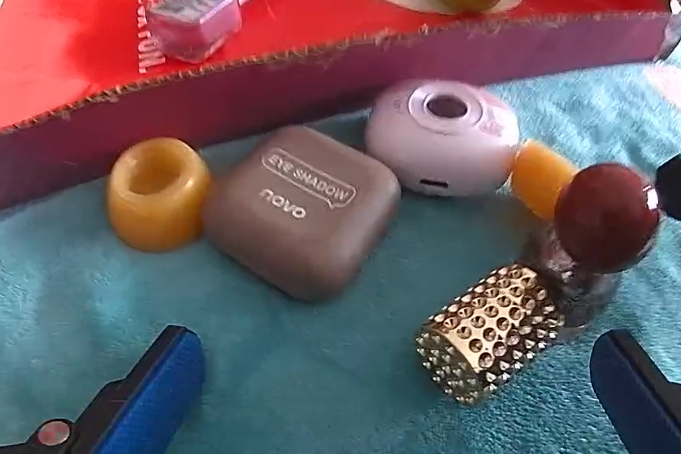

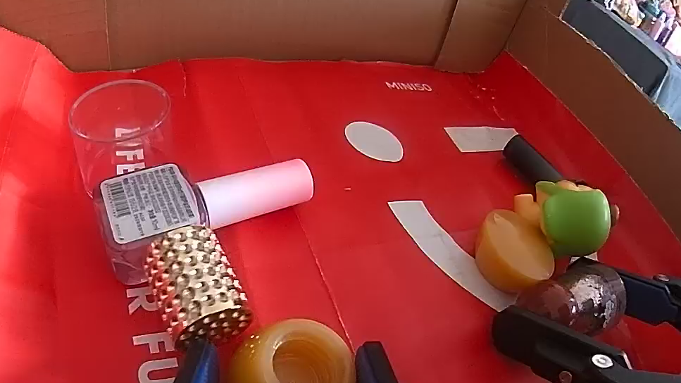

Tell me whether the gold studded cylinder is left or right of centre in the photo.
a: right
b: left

b

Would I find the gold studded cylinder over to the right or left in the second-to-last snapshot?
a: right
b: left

a

